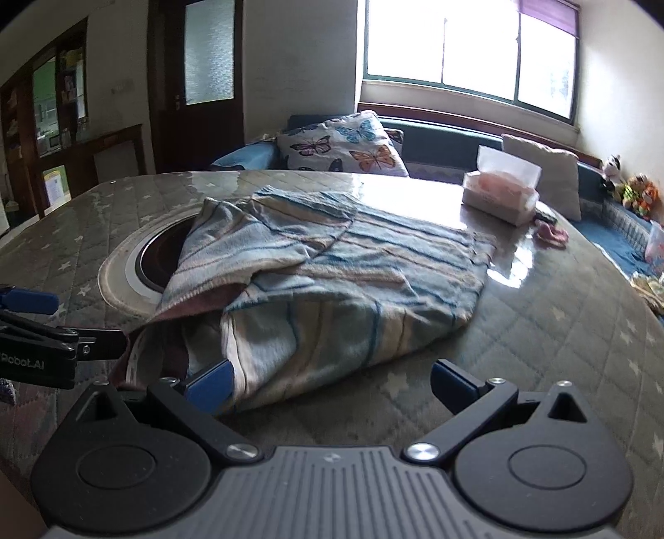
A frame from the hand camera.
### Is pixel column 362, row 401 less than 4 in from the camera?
no

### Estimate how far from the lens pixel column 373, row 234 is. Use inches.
around 13.9 in

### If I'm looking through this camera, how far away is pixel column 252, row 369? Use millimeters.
around 171 mm

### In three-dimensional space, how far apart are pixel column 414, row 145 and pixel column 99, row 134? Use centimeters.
around 265.1 cm

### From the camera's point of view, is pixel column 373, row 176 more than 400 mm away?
yes

